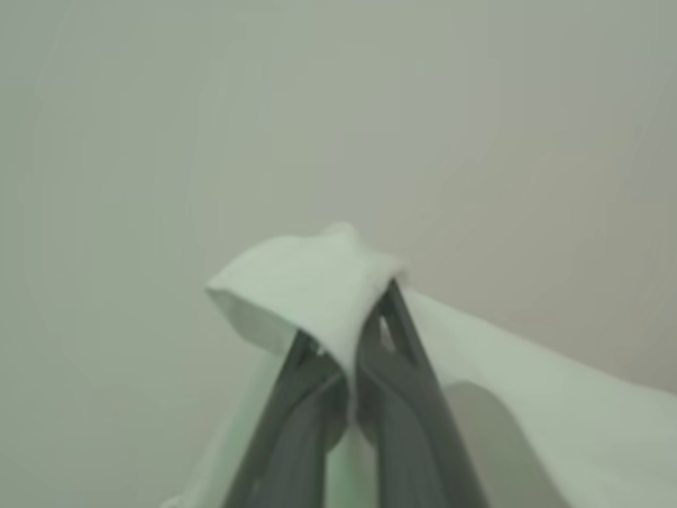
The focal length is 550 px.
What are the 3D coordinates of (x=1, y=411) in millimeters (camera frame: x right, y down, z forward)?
(-162, 76, 258)

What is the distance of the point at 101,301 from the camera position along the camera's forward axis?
271 millimetres

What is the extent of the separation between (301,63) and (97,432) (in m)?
0.224

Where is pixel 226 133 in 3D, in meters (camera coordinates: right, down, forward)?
(-0.059, -0.064, 0.291)

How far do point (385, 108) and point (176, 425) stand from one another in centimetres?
21.1

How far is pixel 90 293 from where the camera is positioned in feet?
0.884

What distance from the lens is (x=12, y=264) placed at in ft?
0.850

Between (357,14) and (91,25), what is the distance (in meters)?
0.148

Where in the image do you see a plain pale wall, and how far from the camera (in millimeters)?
(73, 67), 273 millimeters

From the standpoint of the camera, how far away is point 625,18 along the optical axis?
41.0 cm

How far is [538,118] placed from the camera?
38.2cm

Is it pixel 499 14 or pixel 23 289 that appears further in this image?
pixel 499 14

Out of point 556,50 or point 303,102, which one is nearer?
point 303,102

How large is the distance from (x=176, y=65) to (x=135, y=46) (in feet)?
0.074

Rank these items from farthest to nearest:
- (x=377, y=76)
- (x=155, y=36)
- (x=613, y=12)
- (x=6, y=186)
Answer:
(x=613, y=12), (x=377, y=76), (x=155, y=36), (x=6, y=186)

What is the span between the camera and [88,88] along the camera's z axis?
0.273m

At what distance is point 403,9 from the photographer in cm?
34.1

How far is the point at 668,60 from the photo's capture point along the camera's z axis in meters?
0.423
